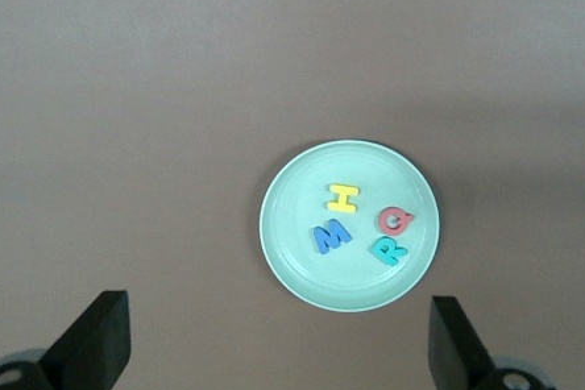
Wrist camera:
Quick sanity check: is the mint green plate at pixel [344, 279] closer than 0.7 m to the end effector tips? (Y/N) Y.
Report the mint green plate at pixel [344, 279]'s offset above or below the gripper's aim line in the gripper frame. 0.152 m down.
